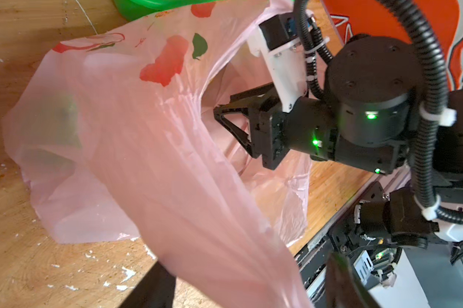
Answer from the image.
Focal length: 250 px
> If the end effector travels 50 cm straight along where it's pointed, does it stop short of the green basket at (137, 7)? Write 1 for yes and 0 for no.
0
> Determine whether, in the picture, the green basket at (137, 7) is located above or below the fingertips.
above
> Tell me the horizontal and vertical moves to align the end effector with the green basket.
left: 13.8 cm and up: 7.1 cm
